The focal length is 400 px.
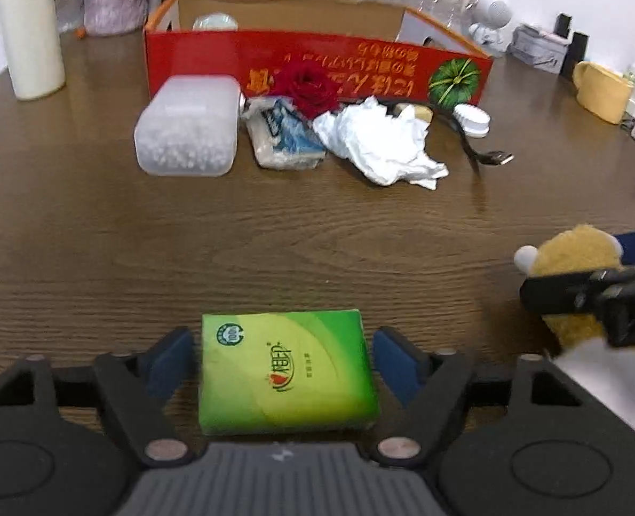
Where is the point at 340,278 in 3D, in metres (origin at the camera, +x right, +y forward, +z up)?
(0.012, 0.205, -0.011)

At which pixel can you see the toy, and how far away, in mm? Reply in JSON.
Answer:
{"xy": [569, 256], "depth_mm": 169}

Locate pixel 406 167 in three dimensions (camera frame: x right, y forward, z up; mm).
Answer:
(61, 261, 60)

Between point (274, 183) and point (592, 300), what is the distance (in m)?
0.20

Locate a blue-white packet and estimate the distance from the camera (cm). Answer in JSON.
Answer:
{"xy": [286, 133], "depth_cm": 26.4}

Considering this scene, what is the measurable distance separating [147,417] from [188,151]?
19.6cm

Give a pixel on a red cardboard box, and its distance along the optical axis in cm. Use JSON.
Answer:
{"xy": [317, 64], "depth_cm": 29.5}

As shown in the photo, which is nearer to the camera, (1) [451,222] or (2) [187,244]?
(2) [187,244]

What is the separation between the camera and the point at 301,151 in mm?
259

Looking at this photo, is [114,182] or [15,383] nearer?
[15,383]

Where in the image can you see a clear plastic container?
[187,125]

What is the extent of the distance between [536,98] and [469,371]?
1.843ft

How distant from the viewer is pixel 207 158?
237 mm

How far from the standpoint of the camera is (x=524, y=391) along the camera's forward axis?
0.256 feet

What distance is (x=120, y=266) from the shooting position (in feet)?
0.62

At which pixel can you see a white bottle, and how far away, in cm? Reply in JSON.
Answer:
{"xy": [24, 0], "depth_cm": 24.0}

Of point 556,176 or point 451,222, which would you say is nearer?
point 451,222

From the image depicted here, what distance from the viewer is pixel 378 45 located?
0.30m

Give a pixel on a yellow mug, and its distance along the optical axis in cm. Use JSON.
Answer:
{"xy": [601, 90], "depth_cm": 49.0}

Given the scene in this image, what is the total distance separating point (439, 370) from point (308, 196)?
173mm

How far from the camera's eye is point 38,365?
7.9 cm

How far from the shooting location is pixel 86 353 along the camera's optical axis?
0.15 metres

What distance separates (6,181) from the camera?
0.22 metres
